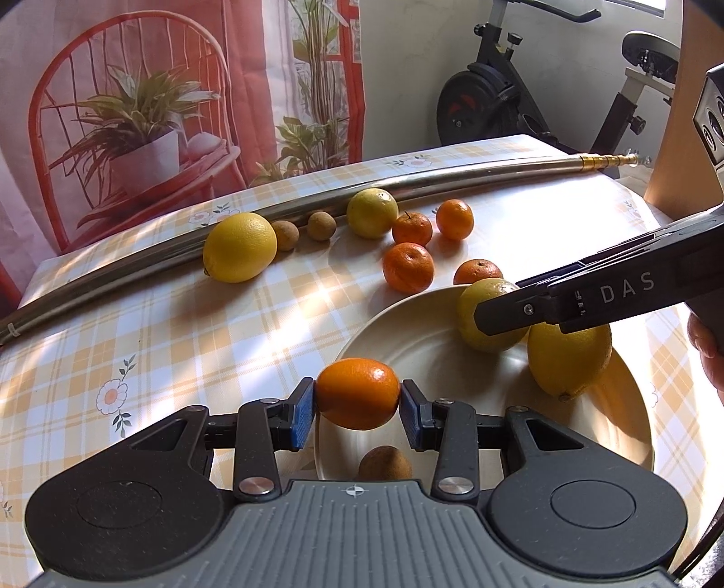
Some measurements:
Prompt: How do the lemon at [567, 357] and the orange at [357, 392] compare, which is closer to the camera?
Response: The orange, it seems.

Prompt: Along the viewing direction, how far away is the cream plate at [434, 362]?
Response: Roughly 203 mm.

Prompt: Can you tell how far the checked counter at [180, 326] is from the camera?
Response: Looks like 241 mm.

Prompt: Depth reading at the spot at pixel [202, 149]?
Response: The camera is 560 mm from the spot at pixel [202, 149].

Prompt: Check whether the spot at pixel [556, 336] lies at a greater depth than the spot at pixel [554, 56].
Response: No.

